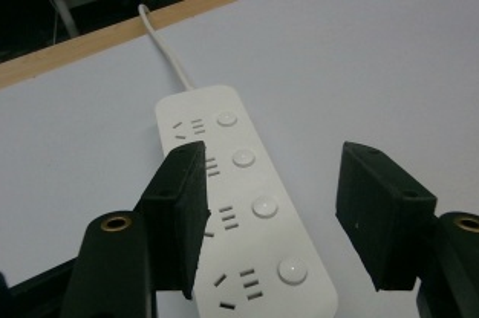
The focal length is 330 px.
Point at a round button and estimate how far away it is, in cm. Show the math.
Position in the image: (293, 269)
Endpoints: (278, 267), (304, 275)
Size in pixels = sqrt((304 - 278)^2 + (275 - 267)^2) = 27 px
Actual size ≈ 1.4 cm
Depth = focal length * actual size / size in pixels = 330 * 1.4 / 27 = 17.1 cm
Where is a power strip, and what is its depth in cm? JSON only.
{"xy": [263, 289], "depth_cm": 16.7}
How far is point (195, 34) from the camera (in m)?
0.398
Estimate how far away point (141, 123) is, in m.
0.298
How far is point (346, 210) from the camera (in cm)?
10.5
